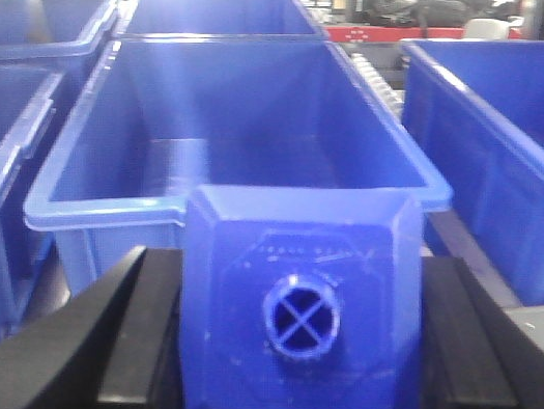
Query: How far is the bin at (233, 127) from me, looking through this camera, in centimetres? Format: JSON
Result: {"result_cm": 80.8}
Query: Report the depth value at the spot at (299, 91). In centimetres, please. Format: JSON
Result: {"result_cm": 84.0}
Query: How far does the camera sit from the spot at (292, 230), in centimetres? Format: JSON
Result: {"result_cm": 8.9}
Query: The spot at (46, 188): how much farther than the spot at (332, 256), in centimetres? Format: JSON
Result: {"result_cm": 33.6}
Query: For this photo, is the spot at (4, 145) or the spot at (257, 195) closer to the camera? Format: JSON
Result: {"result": "spot at (257, 195)"}
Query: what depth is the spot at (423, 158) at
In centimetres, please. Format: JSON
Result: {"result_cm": 47.9}
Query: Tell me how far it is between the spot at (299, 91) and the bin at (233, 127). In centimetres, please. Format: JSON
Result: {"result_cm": 12.9}
